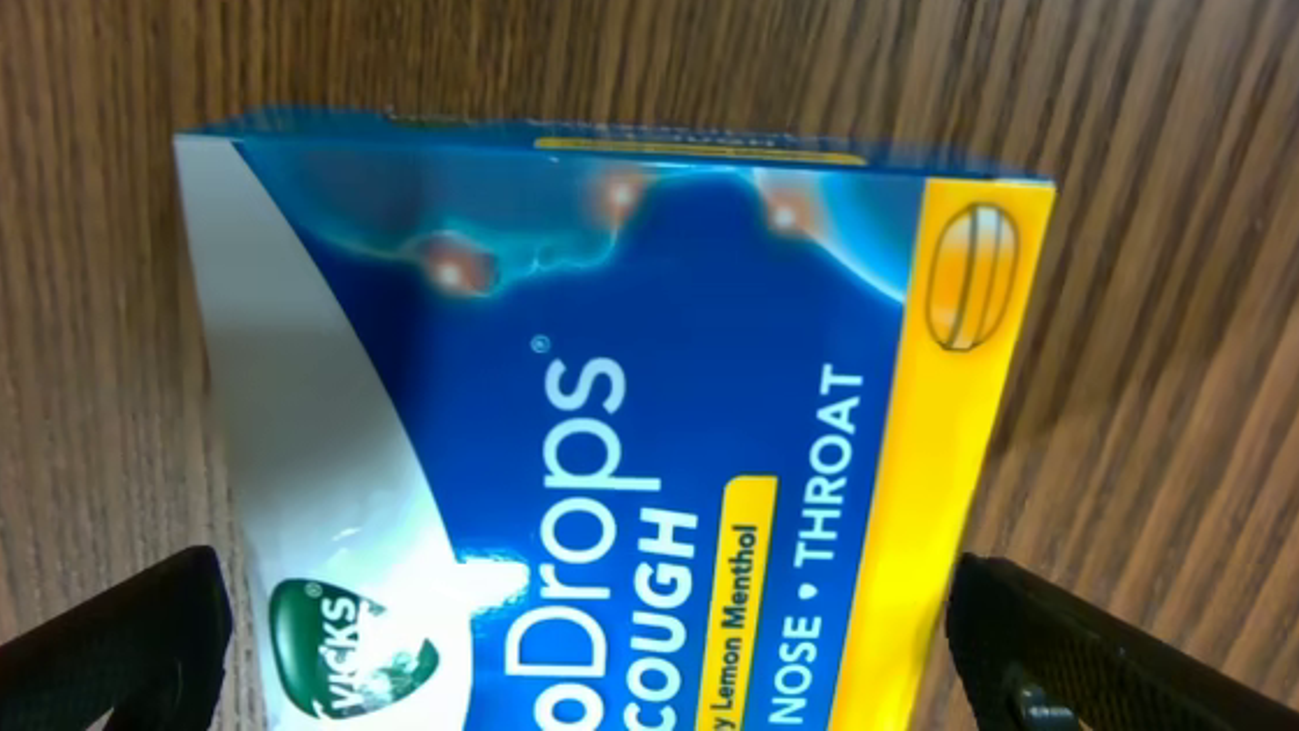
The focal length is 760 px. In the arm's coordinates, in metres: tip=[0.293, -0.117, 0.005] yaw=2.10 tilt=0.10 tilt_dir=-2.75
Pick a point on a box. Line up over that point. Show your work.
Box: at (615, 407)
Going straight down, the gripper lands at: (606, 586)
Gap right in the image ≈ 0.001 m
Gap up in the image ≈ 0.031 m
Image right, in the arm's axes = (cos(yaw), sin(yaw)) = (cos(2.10), sin(2.10)) = (-0.505, 0.863)
Image up, in the arm's axes = (-sin(yaw), cos(yaw)) = (-0.863, -0.505)
Move = gap right × image right + gap up × image up = 0.001 × (-0.505, 0.863) + 0.031 × (-0.863, -0.505) = (-0.027, -0.015) m
Goal = tip + move = (0.293, -0.117) + (-0.027, -0.015) = (0.266, -0.132) m
Distance to move = √((-0.027)² + (-0.015)²) = 0.031 m
Already lined up (within 0.02 m)? 0.031 ≥ 0.02, so no
